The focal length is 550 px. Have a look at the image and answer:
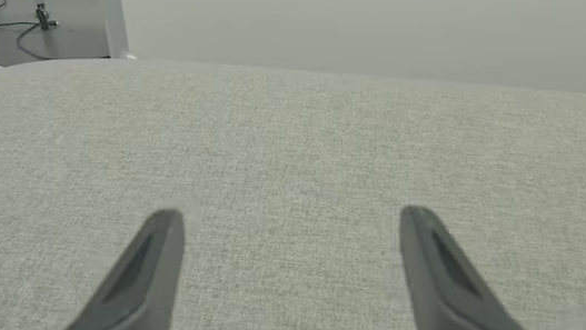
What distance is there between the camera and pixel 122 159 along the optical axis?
0.294 meters

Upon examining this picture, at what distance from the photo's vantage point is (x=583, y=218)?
26.2 cm

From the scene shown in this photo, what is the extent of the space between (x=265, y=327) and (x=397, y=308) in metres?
0.053

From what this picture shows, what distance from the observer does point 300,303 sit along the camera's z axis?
21.4 centimetres

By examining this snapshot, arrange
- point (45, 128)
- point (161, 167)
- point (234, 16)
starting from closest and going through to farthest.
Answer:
point (161, 167) < point (45, 128) < point (234, 16)

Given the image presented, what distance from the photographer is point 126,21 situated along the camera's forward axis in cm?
66.1

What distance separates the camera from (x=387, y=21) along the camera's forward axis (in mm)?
599

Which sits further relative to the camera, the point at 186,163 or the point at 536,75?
the point at 536,75

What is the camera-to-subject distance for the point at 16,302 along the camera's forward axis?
21.1 cm

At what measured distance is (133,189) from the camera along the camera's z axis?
27.2cm

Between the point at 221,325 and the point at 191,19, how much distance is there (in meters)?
0.505

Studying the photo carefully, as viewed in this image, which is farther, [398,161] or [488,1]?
[488,1]

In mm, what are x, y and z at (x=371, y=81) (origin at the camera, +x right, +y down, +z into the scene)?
(58, -62, 407)

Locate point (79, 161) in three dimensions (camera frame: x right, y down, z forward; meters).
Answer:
(-0.117, -0.002, 0.292)

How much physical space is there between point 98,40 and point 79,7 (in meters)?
0.242

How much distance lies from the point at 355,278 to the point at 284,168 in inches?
3.31

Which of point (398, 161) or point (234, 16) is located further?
point (234, 16)

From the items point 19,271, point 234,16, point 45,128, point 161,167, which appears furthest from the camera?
point 234,16

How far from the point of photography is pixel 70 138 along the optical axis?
0.313 m

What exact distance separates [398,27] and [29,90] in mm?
388

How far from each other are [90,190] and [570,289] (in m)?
0.225

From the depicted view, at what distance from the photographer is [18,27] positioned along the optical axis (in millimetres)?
1340

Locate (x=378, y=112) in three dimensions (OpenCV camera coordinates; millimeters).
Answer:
(54, -33, 348)
